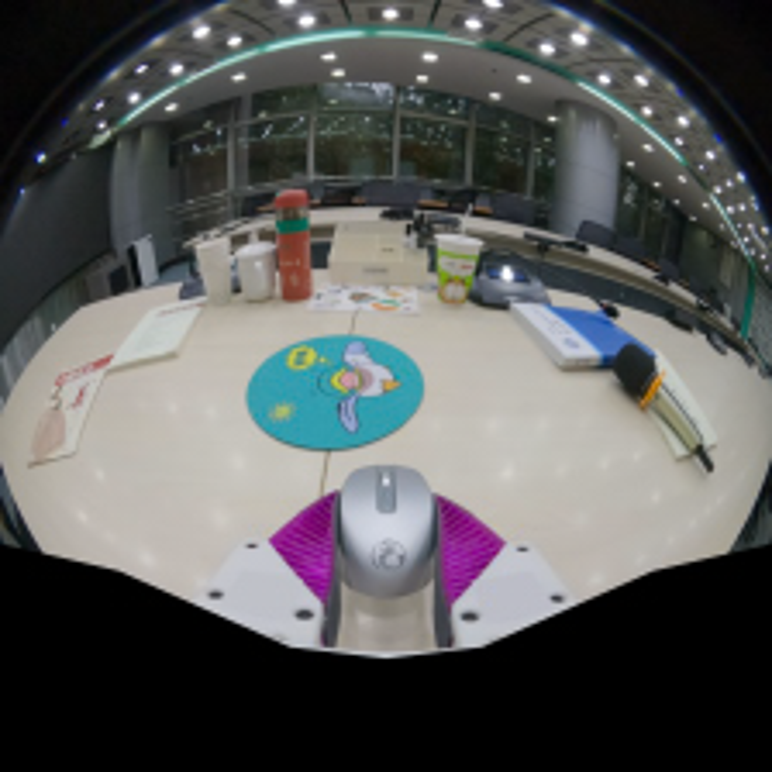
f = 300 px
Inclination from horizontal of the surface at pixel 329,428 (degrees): 1
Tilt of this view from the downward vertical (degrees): 51
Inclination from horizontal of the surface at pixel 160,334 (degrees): 1
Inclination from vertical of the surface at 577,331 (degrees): 88
